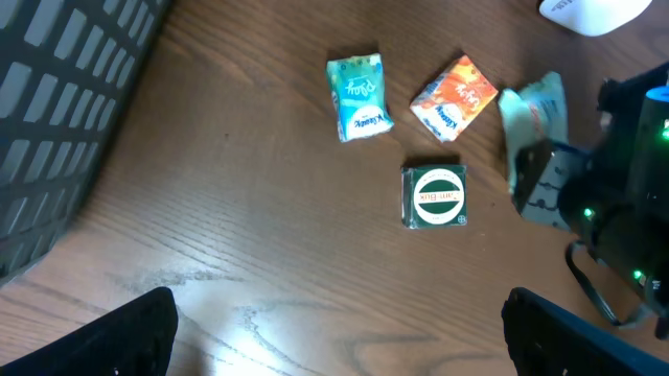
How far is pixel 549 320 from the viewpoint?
7.3 centimetres

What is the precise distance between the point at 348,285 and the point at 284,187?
12.3 centimetres

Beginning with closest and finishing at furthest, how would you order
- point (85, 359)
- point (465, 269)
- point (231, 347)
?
1. point (85, 359)
2. point (231, 347)
3. point (465, 269)

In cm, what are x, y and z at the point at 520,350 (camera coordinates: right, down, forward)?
(4.5, 4.0, 8.3)

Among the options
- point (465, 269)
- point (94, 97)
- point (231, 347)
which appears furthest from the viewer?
point (465, 269)

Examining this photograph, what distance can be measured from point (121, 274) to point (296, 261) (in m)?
0.16

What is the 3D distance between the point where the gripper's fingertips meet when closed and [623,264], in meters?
0.21

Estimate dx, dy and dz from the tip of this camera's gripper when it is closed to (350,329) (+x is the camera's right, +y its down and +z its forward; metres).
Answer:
(0.015, 0.117, 0.267)

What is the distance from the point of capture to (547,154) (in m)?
0.28

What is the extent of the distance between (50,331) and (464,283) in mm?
415

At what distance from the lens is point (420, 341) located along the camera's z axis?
1.239ft

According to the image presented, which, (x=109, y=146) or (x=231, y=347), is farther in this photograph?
(x=231, y=347)

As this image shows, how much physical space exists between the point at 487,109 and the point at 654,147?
19.8cm

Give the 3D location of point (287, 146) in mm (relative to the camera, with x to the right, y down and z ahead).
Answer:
(-49, -42, 338)

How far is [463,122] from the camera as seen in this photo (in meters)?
0.34

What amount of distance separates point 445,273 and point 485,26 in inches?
10.82

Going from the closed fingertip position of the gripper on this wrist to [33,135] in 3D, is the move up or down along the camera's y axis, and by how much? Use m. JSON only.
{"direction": "up", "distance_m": 0.062}

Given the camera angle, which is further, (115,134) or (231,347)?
(231,347)

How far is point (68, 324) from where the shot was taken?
1.022ft

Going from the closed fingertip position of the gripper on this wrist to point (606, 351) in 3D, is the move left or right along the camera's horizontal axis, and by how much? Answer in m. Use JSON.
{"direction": "right", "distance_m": 0.050}

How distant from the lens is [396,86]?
13.93 inches

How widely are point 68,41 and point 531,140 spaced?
39.0cm

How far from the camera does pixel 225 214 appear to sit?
1.086 ft

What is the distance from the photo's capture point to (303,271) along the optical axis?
34.9cm

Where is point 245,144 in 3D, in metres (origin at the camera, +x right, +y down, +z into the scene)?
(-0.090, -0.043, 0.330)

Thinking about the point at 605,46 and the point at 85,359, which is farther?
the point at 605,46

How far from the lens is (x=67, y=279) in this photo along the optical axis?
30.9 cm
